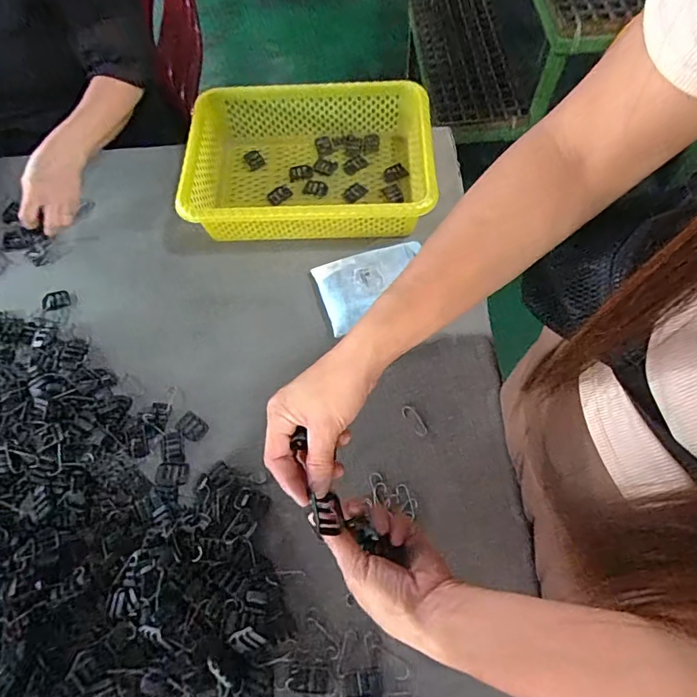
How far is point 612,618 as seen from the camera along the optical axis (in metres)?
0.282

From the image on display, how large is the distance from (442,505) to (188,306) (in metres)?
0.428

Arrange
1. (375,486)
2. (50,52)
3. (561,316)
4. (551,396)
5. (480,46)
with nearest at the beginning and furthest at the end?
(561,316), (551,396), (375,486), (50,52), (480,46)

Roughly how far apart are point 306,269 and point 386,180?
20.4cm

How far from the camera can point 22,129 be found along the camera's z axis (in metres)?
0.960

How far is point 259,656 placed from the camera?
1.592 ft

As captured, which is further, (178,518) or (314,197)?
(314,197)

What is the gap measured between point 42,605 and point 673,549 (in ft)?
1.855

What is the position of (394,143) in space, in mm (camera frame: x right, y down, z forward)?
(75, -338, 783)

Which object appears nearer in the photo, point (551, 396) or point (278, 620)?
point (551, 396)

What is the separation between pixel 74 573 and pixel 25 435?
0.571ft

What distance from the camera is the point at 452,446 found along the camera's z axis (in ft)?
1.934

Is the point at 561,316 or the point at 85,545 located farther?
the point at 85,545

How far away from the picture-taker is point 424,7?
4.964ft

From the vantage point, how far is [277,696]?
1.557ft

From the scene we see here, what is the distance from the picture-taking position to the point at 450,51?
160.1cm

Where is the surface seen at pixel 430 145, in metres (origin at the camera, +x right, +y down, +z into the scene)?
(0.114, -0.280, 0.657)

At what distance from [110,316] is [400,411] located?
0.425 m

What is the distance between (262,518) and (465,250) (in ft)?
1.243

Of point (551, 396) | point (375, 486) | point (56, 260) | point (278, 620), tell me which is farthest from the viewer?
point (56, 260)

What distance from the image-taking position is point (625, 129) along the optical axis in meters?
0.277

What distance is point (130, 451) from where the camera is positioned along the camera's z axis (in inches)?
23.02

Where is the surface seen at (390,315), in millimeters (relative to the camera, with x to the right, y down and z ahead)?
(31, -25, 348)
